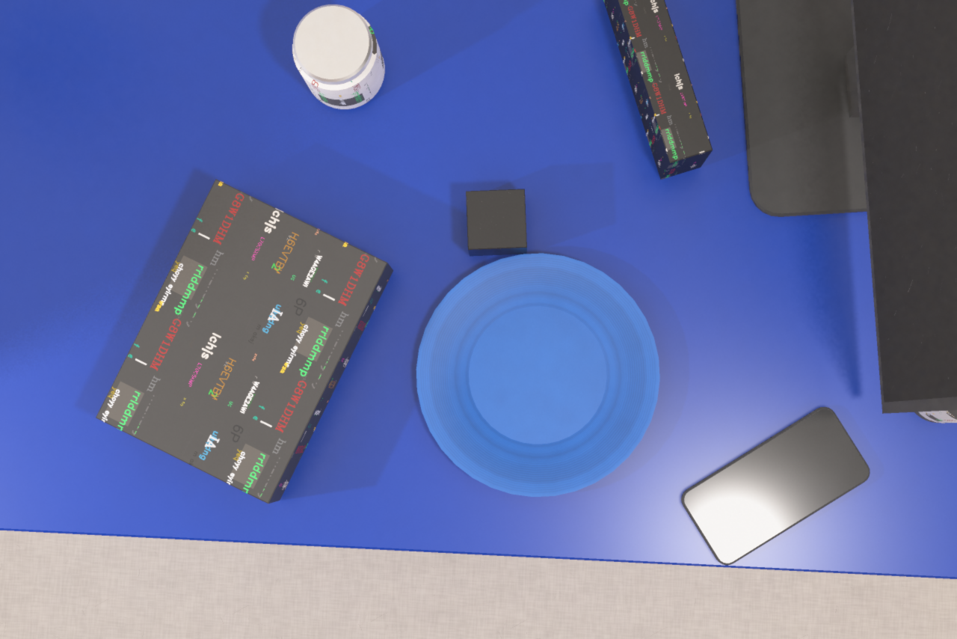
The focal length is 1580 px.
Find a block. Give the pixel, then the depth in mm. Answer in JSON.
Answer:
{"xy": [496, 222], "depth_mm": 1346}

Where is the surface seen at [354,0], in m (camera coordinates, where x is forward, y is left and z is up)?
(1.414, 0.111, 0.285)

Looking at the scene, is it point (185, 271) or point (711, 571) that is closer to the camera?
point (185, 271)

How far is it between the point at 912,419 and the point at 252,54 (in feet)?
2.18

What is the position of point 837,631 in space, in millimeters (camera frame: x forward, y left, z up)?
(2289, -519, -452)

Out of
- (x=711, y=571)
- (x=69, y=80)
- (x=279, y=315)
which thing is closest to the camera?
(x=279, y=315)

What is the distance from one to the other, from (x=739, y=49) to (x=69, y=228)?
0.61 meters

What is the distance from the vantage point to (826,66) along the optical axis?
1.39 meters

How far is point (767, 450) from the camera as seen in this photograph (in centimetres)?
136.9

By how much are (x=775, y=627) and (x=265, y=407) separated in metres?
1.20

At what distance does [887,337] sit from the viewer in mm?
1251

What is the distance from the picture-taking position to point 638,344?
4.503 ft

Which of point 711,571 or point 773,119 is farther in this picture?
point 711,571

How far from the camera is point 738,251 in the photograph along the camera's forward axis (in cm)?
139.0

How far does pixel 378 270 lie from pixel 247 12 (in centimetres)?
27.8

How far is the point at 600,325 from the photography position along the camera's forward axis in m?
1.38

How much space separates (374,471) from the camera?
54.49 inches

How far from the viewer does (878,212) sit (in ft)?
4.13

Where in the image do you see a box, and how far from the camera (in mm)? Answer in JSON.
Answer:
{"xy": [245, 343], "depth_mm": 1327}
